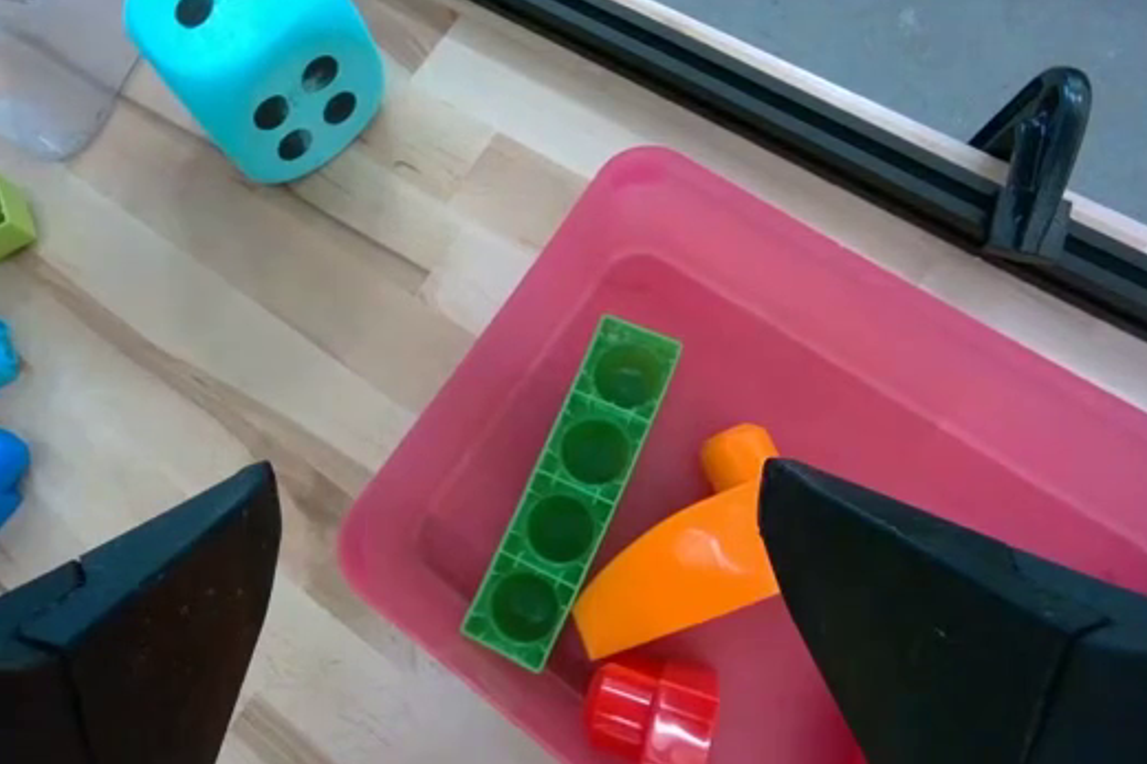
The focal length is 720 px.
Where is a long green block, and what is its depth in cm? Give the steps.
Position in the image: (533, 580)
Opposite edges: (500, 653), (646, 330)
Size in pixels = √((646 − 500)² + (653 − 330)²) = 354 px
Physical size ≈ 12.6 cm
Depth = focal length × physical size ÷ size in pixels = 720 × 12.6 ÷ 354 = 25.6 cm
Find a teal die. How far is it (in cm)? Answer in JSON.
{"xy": [265, 56], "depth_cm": 27.4}
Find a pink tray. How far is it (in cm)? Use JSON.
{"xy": [897, 395], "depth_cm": 28.2}
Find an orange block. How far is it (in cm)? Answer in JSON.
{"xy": [690, 573], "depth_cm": 24.5}
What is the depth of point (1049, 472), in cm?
26.7
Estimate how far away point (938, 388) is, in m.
0.278
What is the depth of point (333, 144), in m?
0.335
